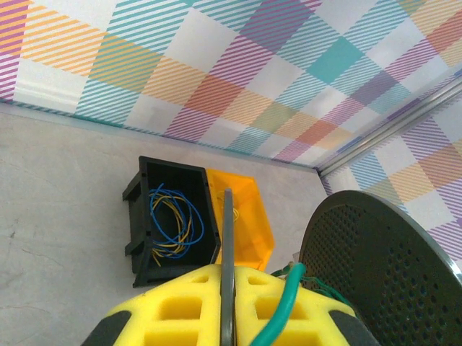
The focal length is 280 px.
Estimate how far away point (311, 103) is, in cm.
65.2
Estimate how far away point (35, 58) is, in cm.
39.5
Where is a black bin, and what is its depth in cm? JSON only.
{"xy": [188, 179], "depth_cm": 49.3}
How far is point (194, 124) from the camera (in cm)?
60.8
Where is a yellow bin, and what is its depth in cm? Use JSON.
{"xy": [254, 241], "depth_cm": 53.4}
